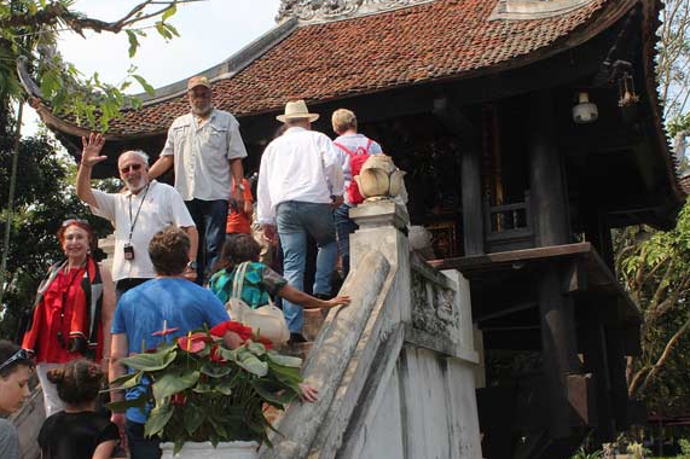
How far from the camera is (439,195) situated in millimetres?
9872

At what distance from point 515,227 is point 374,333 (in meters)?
4.03

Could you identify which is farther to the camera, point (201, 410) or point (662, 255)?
point (662, 255)

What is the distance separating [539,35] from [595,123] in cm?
111

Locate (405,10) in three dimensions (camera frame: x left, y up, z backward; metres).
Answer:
(-0.85, 3.10, -12.51)

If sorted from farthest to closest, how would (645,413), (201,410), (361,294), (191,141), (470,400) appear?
(645,413) → (470,400) → (191,141) → (361,294) → (201,410)

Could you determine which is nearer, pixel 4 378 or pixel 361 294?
pixel 4 378

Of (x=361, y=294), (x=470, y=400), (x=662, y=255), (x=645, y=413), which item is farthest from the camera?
(x=662, y=255)

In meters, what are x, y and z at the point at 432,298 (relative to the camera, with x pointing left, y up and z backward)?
(-0.63, -0.50, -6.41)

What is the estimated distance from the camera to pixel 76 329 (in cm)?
503

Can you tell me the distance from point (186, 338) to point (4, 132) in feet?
54.1

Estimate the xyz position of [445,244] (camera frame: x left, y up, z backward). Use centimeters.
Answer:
(-109, -16, -963)

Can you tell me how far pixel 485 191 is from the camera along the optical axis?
30.5 ft

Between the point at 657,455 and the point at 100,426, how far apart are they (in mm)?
31909

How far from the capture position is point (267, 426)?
3.34 m

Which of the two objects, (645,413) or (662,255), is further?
(662,255)

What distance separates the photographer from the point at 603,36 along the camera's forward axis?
752cm

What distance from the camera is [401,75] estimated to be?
8508 millimetres

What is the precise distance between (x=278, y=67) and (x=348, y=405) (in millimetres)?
7519

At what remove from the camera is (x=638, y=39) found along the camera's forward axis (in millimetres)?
7603

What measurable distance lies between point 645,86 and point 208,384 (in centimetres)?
646

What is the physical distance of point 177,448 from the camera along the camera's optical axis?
3084 millimetres

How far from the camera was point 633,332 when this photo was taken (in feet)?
42.4
